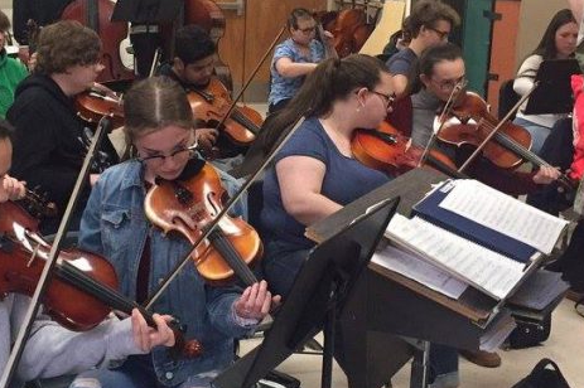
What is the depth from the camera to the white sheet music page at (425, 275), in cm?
174.8
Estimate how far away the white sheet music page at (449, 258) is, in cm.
173.8
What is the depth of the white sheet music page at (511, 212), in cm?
190.3
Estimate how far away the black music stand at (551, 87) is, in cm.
367.4
